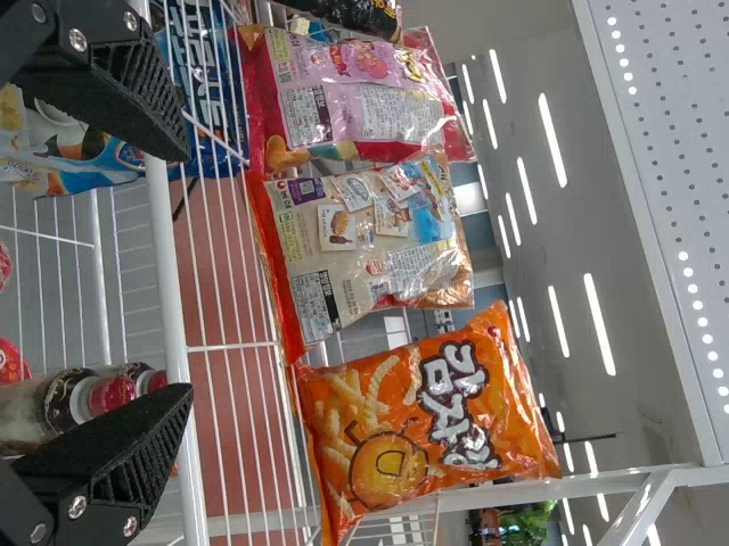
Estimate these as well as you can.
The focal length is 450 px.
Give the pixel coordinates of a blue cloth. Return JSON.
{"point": null}
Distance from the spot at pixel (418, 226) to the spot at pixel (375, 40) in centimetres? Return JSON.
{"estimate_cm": 21.5}
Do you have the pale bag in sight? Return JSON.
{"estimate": true}
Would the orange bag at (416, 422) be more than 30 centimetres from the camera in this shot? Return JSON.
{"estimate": true}
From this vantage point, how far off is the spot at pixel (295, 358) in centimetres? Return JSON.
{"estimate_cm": 39.6}
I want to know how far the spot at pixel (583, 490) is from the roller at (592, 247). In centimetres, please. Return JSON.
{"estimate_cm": null}
